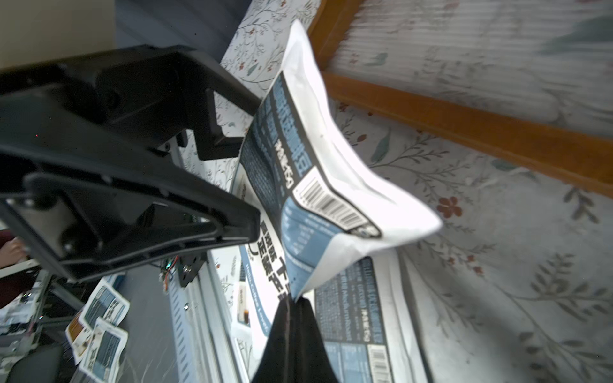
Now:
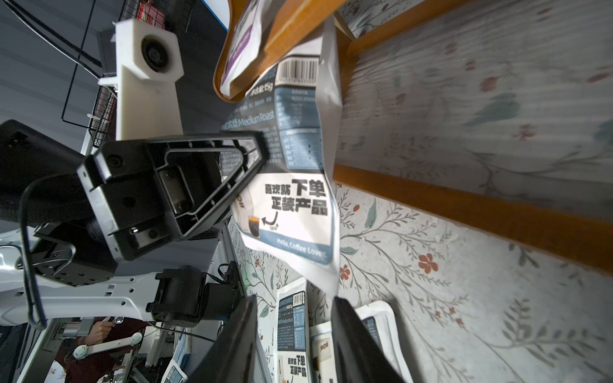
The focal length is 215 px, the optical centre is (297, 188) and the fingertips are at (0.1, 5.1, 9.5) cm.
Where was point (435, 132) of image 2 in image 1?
[496, 51]
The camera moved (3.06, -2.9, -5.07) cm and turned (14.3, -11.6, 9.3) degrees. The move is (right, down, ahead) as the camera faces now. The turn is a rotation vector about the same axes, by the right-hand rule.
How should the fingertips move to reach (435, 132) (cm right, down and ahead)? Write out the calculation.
Match in image 1: (496, 51)
Lens distortion: small
Without the rotation = (496, 51) rotated by (-14.3, 11.6, -9.3) degrees = (530, 63)
Disparity in x = 530 - 435 = 95 px
Pixels from centre = 530 - 297 = 233 px
Depth = (focal length * move right - pixels from centre * move ahead) / disparity = (215 * 3.06 - 233 * (-5.07)) / 95 = (657.9 - (-1181.31)) / 95 = 1839.21 / 95 = 19.4 cm
Right of the camera: about 12.5 cm
Down from the camera: about -4.7 cm
From the fingertips = (right, down, depth) - fingertips = (12.5, -4.7, 19.4) - (0.1, 5.1, 9.5) = (12.4, -9.8, 9.9) cm
Would closing now pinch that exact spot? no
